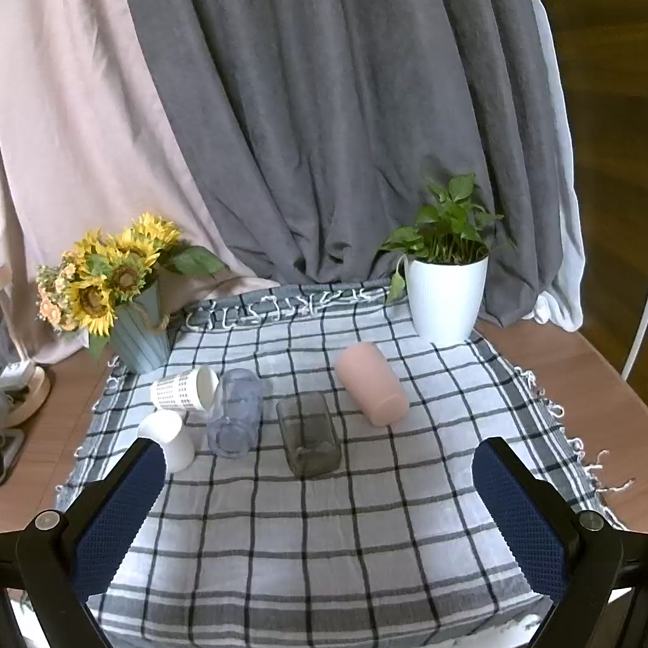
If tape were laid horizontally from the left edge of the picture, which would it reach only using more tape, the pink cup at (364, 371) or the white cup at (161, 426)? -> the pink cup
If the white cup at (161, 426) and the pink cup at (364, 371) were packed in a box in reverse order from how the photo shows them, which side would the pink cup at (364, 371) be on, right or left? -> left
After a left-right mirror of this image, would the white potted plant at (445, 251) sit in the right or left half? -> left
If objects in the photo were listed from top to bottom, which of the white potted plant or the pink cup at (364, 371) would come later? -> the pink cup
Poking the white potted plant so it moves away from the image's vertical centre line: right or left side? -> left
